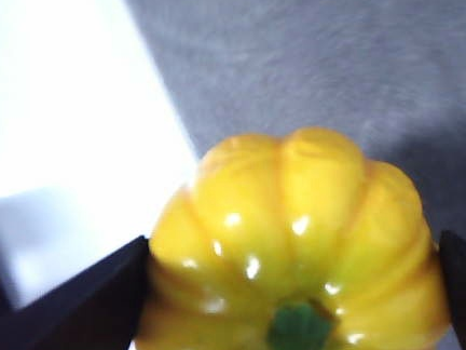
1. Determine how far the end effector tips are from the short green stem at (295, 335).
Around 2.7 centimeters.
